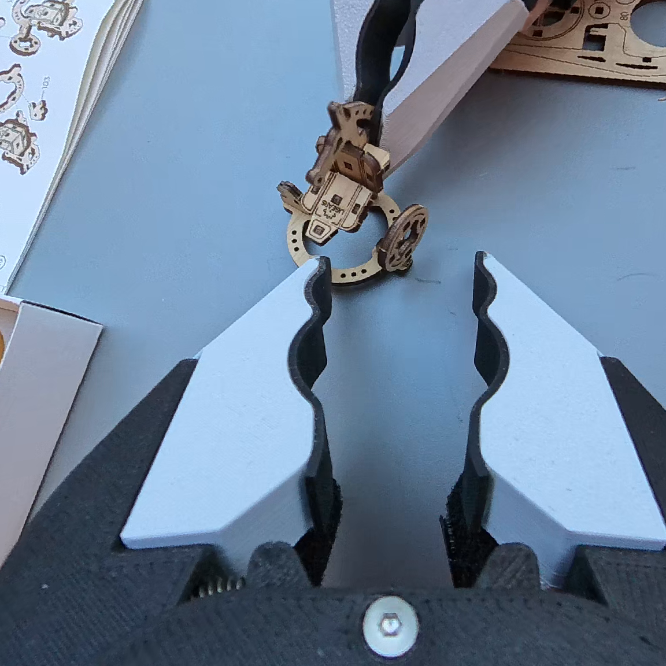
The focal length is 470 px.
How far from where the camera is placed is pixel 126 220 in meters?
0.195

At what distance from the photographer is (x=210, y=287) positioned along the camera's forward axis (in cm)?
17.7

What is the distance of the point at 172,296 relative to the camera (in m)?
0.181

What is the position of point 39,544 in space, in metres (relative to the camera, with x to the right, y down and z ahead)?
(-0.038, 0.027, 0.071)

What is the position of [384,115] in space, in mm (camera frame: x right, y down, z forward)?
(15, -63, 130)

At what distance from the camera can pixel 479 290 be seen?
12.1 cm

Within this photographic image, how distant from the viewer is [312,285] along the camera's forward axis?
12.0cm

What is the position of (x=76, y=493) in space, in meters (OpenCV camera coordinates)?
(-0.036, 0.023, 0.077)

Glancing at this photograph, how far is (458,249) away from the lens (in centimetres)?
15.3

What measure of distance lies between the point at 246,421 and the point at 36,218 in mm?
169

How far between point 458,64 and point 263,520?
0.117 metres

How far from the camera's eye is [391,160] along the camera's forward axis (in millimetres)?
140

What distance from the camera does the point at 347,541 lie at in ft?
0.473

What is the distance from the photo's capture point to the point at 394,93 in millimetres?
126
